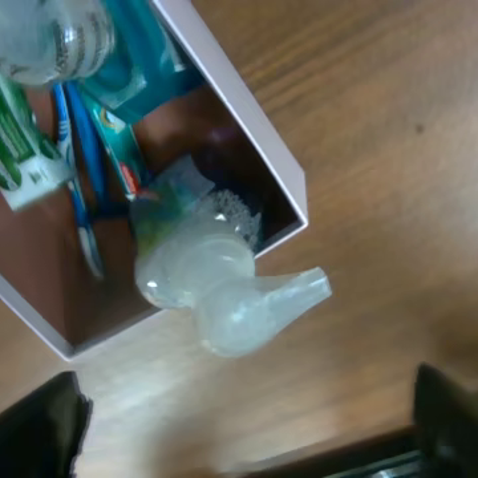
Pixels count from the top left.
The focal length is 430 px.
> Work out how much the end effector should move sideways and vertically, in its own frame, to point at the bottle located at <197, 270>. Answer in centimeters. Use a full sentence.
To line the gripper up with the bottle located at <197, 270> in its own frame, it should move 1.6 centimeters to the left and 2.4 centimeters down.
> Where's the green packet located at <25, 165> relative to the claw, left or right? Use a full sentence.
For alignment with the green packet located at <25, 165>, the direction of travel is left.
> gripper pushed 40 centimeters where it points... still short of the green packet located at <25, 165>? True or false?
false
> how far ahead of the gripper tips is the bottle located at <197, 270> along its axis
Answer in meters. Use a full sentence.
Projected onto the approach axis, the distance from the fingertips to the bottle located at <197, 270> comes to 0.102 meters.
